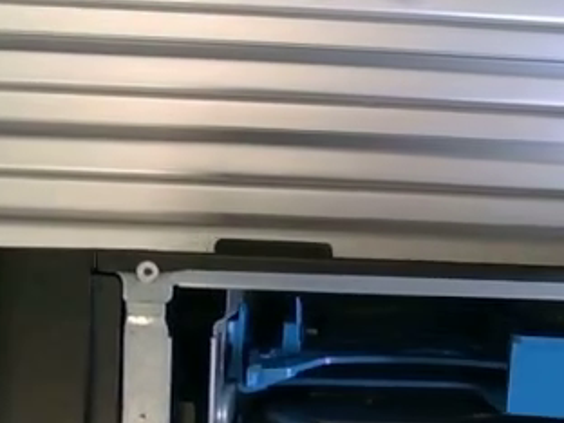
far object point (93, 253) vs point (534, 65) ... Point (534, 65).
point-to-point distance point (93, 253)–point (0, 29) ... 22.4 cm.
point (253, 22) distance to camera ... 34.9 cm.
